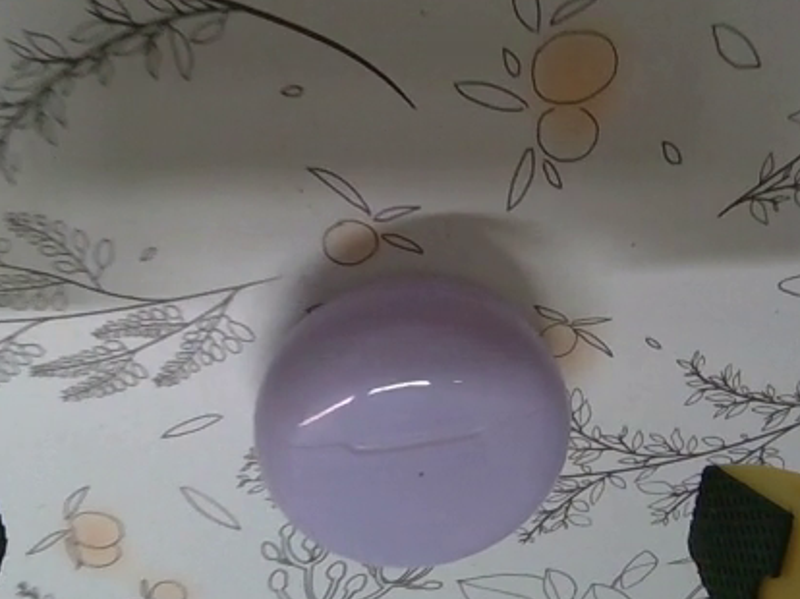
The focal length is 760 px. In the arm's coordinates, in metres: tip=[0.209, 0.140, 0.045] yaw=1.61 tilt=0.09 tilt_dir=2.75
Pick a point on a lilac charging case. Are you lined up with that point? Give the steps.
Lilac charging case: at (414, 410)
Spot straight below the gripper: (342, 417)
Error right in the image: about 0.010 m
Error up in the image: about 0.001 m
Image right, in the arm's axes = (cos(yaw), sin(yaw)) = (cos(1.61), sin(1.61)) = (-0.039, 0.999)
Image up, in the arm's axes = (-sin(yaw), cos(yaw)) = (-0.999, -0.039)
Move = error right * image right + error up * image up = 0.010 * (-0.039, 0.999) + 0.001 * (-0.999, -0.039) = (-0.001, 0.010) m
New position = tip + move = (0.209, 0.140) + (-0.001, 0.010) = (0.208, 0.150) m
Distance to move = sqrt((-0.001)^2 + 0.010^2) = 0.010 m
Lined up (within 0.02 m)? 0.010 < 0.02, so yes
